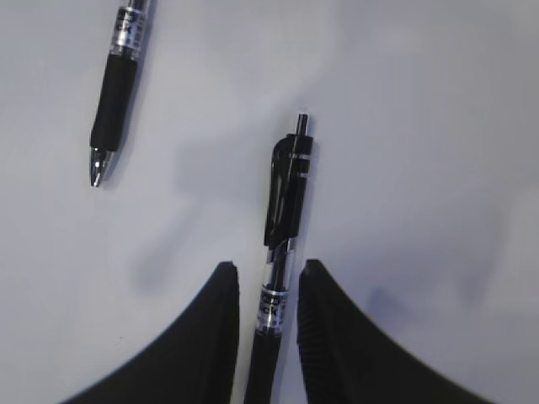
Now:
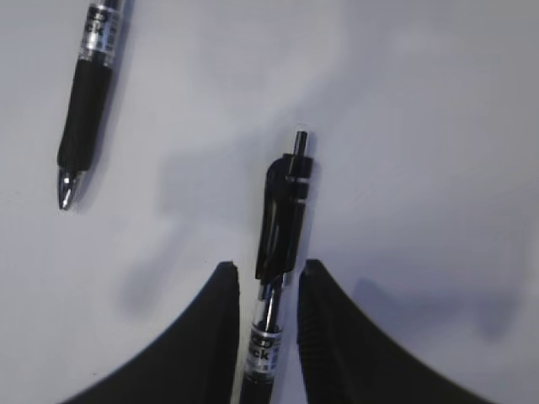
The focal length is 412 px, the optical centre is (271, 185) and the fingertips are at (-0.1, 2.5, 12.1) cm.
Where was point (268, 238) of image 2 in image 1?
[274, 209]
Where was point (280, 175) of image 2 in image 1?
[284, 153]
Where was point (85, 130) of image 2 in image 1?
[115, 115]
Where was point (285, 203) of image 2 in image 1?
[289, 177]
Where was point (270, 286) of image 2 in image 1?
[277, 250]
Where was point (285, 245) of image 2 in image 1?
[289, 214]
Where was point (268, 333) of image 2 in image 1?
[276, 292]
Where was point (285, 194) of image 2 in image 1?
[288, 169]
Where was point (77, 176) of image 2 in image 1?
[106, 157]
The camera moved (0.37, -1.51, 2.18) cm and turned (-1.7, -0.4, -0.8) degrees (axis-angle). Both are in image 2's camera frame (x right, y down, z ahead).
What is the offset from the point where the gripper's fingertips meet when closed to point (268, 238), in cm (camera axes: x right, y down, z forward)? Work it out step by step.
Match in image 1: (274, 209)
Lens distortion: small
Without the rotation = (274, 209) rotated by (1.7, 0.4, 0.8) degrees = (277, 197)
Shift in y = 197 − 238 = -41 px
Pixels from centre = 197 − 185 = 12 px
Depth = (focal length × move down − pixels from centre × move ahead) / shift = (412 × (-1.51) − 12 × 2.18) / (-41) = (-622.12 − 26.16) / (-41) = -648.28 / (-41) = 15.8 cm
Right of the camera = (x − centre x) × depth / focal length = (268 − 271) × 15.8 / 412 = -0.1 cm
Down from the camera = (y − centre y) × depth / focal length = (238 − 185) × 15.8 / 412 = 2.0 cm
Offset = (right, down, depth) − fingertips = (-0.1, 2.0, 15.8) − (-0.1, 2.5, 12.1) = (0.0, -0.5, 3.7) cm
Would the fingertips close on that exact spot? no
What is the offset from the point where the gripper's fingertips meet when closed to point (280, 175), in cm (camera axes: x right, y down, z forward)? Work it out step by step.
Match in image 1: (284, 153)
Lens distortion: small
Without the rotation = (284, 153) rotated by (1.7, 0.4, 0.8) degrees = (287, 141)
Shift in y = 141 − 175 = -34 px
Pixels from centre = 141 − 185 = -44 px
Depth = (focal length × move down − pixels from centre × move ahead) / shift = (412 × (-1.51) − (-44) × 2.18) / (-34) = (-622.12 − (-95.92)) / (-34) = -526.2 / (-34) = 15.5 cm
Right of the camera = (x − centre x) × depth / focal length = (280 − 271) × 15.5 / 412 = 0.3 cm
Down from the camera = (y − centre y) × depth / focal length = (175 − 185) × 15.5 / 412 = -0.4 cm
Offset = (right, down, depth) − fingertips = (0.3, -0.4, 15.5) − (-0.1, 2.5, 12.1) = (0.4, -2.9, 3.4) cm
Would the fingertips close on that exact spot? no
